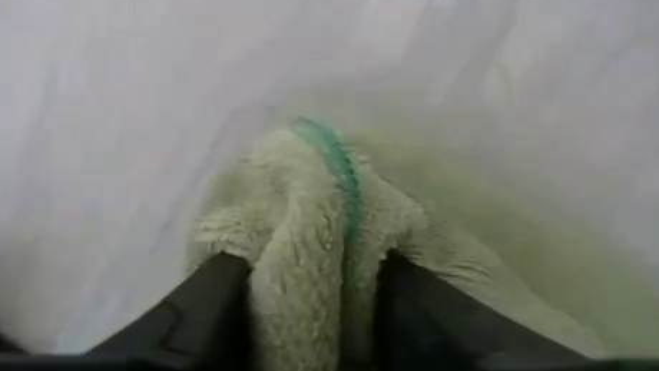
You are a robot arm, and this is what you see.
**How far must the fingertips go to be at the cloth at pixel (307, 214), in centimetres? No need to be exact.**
2 centimetres

